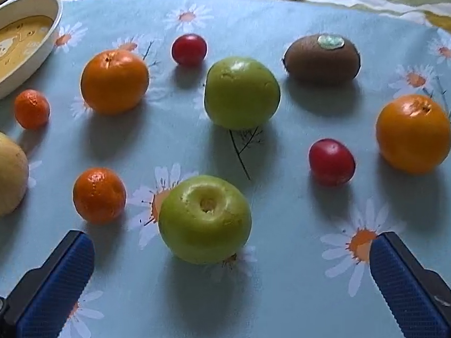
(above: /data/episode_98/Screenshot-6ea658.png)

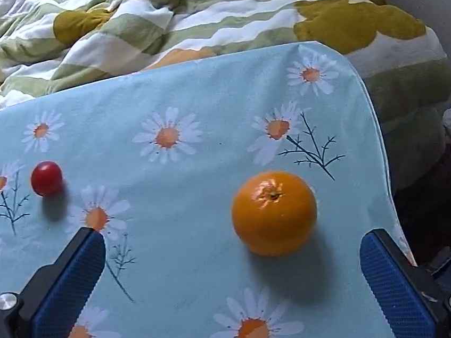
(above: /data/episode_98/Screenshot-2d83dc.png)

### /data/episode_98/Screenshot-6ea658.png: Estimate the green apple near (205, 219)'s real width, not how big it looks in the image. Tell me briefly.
The real width of the green apple near (205, 219) is roughly 2.0 inches.

